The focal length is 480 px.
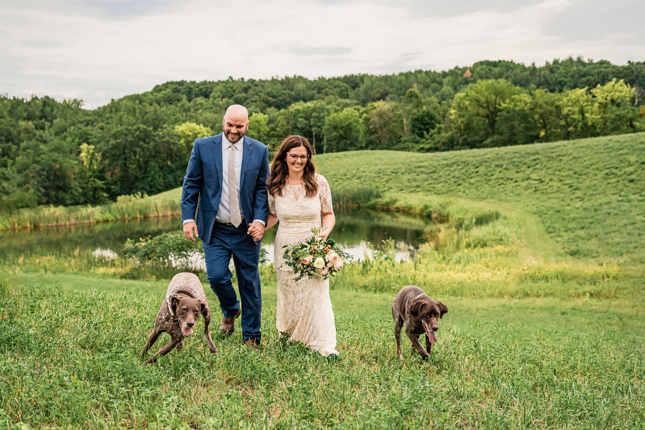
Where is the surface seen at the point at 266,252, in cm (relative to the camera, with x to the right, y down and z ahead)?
(-181, 124, 1580)

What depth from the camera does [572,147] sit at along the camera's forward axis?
130 ft

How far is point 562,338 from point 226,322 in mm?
5840

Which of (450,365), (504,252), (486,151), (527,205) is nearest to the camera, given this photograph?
(450,365)

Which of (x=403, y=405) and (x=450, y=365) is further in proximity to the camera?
(x=450, y=365)

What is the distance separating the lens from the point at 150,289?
39.8ft

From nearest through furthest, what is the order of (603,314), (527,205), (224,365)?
(224,365), (603,314), (527,205)

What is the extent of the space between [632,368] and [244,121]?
5.88m

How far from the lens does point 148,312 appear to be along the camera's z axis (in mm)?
6809

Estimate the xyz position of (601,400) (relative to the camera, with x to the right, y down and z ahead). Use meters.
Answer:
(2.53, 1.68, 4.40)

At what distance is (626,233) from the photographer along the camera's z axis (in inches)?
813

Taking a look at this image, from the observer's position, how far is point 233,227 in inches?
219

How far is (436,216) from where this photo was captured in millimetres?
32906

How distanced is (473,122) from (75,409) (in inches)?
2888

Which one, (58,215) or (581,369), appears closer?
(581,369)

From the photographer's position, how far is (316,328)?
5523mm

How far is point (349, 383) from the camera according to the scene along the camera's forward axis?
13.9 feet

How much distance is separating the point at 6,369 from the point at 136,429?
1409 millimetres

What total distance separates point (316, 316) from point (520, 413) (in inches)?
92.3

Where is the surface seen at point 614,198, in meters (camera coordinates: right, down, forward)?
(16.41, -0.92, 27.28)

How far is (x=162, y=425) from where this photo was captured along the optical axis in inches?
122

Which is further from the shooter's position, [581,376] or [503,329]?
[503,329]

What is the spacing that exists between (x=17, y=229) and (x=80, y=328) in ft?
106
